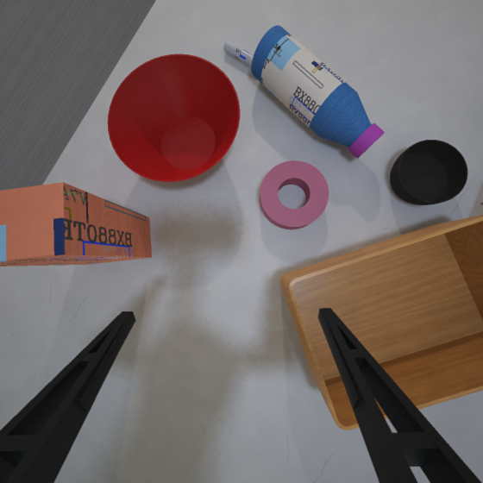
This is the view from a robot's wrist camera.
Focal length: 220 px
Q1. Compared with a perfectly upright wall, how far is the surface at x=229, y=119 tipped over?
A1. Roughly 33 deg.

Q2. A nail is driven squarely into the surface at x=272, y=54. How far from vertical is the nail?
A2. Roughly 33 deg.

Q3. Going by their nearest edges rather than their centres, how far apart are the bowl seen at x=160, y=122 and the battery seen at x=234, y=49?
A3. Roughly 6.8 cm.

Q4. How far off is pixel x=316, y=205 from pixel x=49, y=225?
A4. Roughly 21.0 cm.

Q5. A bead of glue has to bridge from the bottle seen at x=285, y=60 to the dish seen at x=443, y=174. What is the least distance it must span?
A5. Roughly 2.7 cm.

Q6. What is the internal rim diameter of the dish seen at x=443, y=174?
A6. Roughly 6.0 cm.

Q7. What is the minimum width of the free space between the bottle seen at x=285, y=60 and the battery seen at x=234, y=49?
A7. Roughly 1.1 cm.

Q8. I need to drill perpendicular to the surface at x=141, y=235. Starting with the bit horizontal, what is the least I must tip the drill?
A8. Roughly 0 deg.

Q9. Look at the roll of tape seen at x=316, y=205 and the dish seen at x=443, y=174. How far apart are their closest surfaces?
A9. Roughly 6.6 cm.

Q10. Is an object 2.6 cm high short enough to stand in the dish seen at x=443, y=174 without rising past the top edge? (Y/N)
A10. N.

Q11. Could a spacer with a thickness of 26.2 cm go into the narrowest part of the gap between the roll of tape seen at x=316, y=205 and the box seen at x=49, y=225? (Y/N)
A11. N.

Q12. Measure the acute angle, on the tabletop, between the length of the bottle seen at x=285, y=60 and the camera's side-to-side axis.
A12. Roughly 47 deg.

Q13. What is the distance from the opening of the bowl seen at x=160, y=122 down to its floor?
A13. Roughly 4.5 cm.

